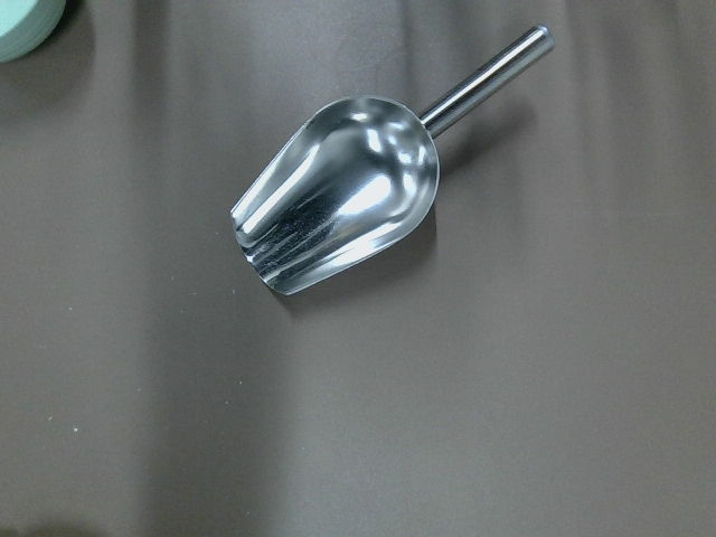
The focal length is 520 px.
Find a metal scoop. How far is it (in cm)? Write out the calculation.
Pixel: (349, 187)
Endpoints: (349, 98), (437, 186)
Apparent size = sqrt((437 - 349)^2 + (186 - 98)^2) = 124 px
True size ≈ 7.8 cm
Depth = focal length * true size / apparent size = 520 * 7.8 / 124 = 32.7 cm
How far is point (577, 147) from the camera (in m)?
0.359
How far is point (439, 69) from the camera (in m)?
0.367
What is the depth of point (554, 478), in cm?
34.3
